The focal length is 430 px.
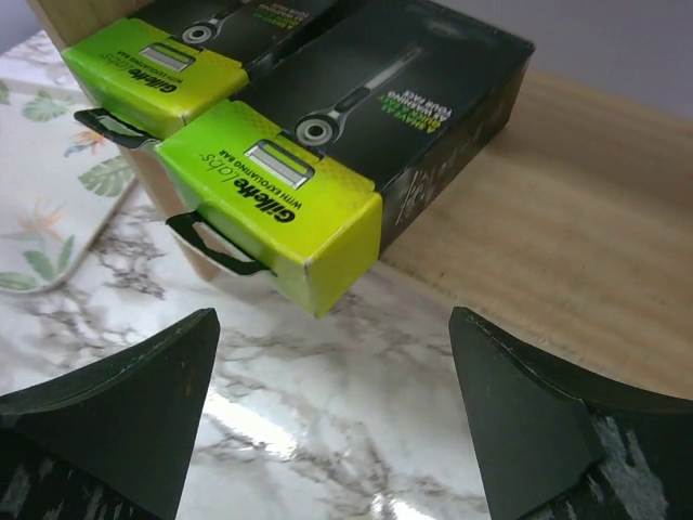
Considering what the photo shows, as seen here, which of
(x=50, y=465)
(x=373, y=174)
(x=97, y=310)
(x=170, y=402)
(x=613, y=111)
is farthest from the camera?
(x=97, y=310)

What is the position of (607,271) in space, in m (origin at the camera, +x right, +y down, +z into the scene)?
(0.132, 0.005, 0.215)

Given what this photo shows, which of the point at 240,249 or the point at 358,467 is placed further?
the point at 358,467

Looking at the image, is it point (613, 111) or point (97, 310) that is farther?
point (97, 310)

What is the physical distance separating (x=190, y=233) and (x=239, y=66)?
9.6cm

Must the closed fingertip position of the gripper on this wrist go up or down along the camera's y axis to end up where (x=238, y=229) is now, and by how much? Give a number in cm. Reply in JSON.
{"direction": "up", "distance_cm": 3.4}

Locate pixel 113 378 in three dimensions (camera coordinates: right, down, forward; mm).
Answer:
(-49, 24, 87)

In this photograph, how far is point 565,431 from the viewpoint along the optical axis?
0.070 metres

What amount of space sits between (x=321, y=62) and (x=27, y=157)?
0.526 metres

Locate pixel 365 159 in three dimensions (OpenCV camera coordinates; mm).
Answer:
(7, -45, 187)

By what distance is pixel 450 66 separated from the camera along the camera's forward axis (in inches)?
8.64

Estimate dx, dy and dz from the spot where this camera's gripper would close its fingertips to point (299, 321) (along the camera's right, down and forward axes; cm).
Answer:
(-4.5, 4.0, 28.6)

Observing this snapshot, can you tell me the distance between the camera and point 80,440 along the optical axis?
0.241 feet

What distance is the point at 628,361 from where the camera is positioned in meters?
0.191

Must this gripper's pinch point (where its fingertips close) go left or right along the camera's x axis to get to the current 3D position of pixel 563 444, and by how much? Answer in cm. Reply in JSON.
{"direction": "right", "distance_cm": 4.2}

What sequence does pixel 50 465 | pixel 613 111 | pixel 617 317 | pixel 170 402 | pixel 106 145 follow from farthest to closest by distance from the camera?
pixel 106 145 → pixel 613 111 → pixel 617 317 → pixel 170 402 → pixel 50 465

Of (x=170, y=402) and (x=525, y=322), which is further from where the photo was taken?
(x=525, y=322)

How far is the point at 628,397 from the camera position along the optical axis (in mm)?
71

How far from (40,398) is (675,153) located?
12.92 inches

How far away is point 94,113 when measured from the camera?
23.8cm

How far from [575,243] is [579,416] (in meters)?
0.182

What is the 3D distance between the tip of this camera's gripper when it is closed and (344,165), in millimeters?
72

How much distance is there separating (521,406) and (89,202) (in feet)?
1.848

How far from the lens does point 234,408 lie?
389 mm

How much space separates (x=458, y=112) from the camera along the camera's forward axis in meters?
0.203

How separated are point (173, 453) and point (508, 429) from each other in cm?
8.5

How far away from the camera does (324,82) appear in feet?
0.701
